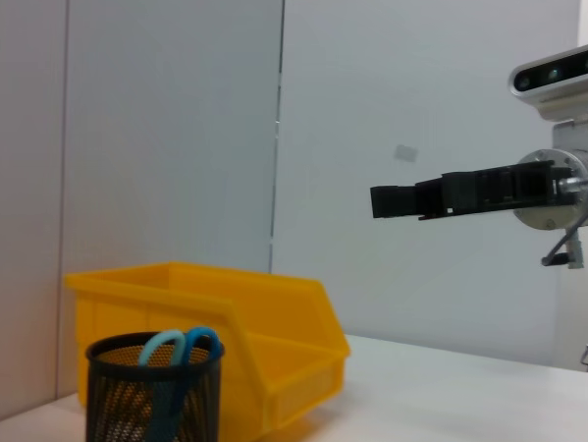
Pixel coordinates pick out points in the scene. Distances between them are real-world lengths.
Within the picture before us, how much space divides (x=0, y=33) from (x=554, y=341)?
70.7 cm

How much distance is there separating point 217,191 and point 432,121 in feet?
1.002

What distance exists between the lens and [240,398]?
0.439 metres

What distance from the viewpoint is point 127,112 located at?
62.0cm

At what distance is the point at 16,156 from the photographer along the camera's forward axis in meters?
0.506

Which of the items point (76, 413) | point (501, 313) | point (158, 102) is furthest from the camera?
point (501, 313)

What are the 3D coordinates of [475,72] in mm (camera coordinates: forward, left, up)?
(794, -238, 195)

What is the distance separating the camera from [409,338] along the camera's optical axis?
0.840 metres

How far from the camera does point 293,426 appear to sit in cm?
52.1

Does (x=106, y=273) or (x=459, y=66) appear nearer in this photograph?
(x=106, y=273)

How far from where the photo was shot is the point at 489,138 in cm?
79.0

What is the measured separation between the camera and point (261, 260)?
89.4cm

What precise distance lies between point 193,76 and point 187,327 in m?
0.361

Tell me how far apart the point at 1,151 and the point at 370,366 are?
1.498 ft

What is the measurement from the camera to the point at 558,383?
26.75 inches

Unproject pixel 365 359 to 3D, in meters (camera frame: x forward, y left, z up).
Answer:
(0.742, -0.089, -0.173)

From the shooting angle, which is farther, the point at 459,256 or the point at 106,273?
the point at 459,256

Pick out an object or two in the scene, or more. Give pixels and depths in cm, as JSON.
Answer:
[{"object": "bin", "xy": [226, 318], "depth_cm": 43.9}]
